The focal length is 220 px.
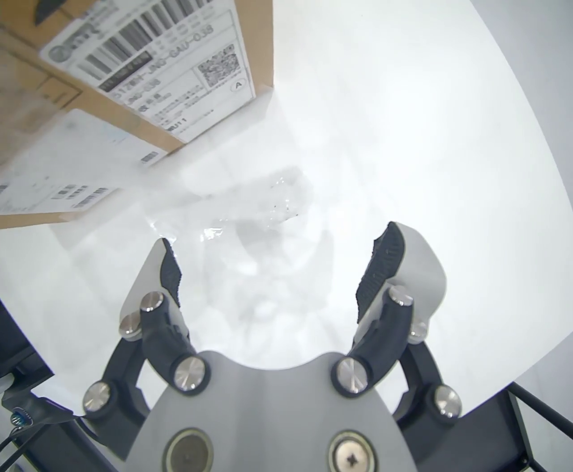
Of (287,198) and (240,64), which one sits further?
(287,198)

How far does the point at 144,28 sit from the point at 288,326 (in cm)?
23.2

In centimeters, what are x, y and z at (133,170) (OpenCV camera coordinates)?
(-12.0, -4.9, 17.6)

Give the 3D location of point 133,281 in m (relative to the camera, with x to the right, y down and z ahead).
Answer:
(-0.144, 0.053, 0.211)

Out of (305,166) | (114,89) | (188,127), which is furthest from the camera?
(305,166)

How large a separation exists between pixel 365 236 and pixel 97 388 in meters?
0.201

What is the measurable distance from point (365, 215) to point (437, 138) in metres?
0.099

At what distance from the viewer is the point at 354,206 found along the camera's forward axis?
0.198m

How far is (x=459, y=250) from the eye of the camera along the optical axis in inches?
7.87

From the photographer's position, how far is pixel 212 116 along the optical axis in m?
0.171

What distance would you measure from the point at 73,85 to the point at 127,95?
1.04 inches

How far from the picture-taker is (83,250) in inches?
8.19

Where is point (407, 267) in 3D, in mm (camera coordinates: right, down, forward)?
(48, 15, 77)

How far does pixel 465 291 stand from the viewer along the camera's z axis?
20.5 cm

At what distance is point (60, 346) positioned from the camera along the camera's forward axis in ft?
0.726

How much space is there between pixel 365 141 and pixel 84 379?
39.3 centimetres

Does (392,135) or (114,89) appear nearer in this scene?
(114,89)

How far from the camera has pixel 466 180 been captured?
19.2cm

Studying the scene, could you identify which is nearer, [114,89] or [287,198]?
[114,89]

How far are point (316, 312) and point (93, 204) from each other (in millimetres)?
242

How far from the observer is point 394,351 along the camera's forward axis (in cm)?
6.3

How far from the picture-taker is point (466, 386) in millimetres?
218

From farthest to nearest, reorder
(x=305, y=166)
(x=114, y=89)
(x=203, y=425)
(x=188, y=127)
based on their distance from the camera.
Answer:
(x=305, y=166), (x=188, y=127), (x=114, y=89), (x=203, y=425)
